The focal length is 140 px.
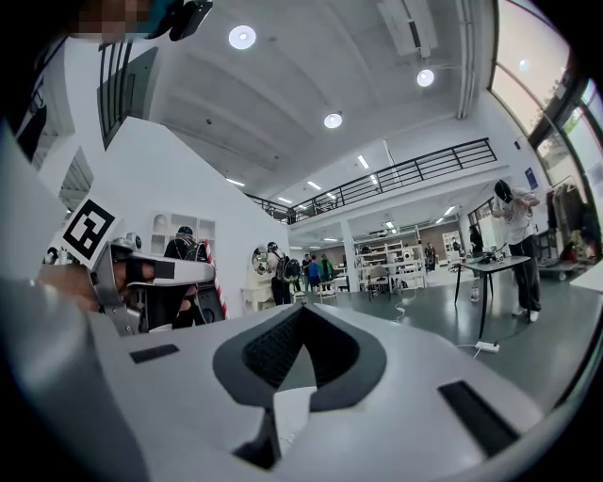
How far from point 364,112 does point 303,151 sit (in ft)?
9.830

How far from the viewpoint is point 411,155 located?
3.877m

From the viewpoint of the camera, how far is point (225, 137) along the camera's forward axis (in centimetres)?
488.9

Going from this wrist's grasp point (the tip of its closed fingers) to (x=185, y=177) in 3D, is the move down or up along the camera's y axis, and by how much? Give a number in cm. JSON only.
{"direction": "up", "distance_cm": 106.0}

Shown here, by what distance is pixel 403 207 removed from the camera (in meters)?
3.717

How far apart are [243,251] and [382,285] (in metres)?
3.618

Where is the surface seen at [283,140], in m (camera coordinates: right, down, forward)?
(-0.854, -4.183, 5.461)

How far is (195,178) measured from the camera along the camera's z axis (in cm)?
204.8

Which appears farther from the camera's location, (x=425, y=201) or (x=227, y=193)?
(x=425, y=201)

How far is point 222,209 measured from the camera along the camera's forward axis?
7.847ft

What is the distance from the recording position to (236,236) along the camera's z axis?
253.1cm

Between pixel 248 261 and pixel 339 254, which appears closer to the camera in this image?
pixel 248 261

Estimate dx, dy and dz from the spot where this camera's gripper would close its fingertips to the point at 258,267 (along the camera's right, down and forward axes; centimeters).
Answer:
(-89.9, 57.8, 270.5)

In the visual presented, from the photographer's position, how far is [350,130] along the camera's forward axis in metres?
4.525

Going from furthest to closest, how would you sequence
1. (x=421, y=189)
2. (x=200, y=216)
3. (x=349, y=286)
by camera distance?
(x=349, y=286) → (x=421, y=189) → (x=200, y=216)

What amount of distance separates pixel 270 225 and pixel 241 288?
1590 millimetres

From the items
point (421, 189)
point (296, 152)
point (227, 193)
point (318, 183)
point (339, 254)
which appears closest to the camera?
point (227, 193)

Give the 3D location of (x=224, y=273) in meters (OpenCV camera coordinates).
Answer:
(-1.321, 0.617, 2.196)

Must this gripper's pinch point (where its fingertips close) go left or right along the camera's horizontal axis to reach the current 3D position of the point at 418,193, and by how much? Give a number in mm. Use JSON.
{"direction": "right", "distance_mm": 3149}

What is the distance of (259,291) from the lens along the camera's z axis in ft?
7.731

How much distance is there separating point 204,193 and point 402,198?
471.0 cm

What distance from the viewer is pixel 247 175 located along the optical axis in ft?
24.586

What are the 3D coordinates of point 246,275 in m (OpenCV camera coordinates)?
(-1.082, 0.735, 2.576)

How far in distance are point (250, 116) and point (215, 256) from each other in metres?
5.249

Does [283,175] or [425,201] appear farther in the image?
[283,175]

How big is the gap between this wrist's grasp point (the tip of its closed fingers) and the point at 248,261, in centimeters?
280.0

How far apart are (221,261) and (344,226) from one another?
3737 mm
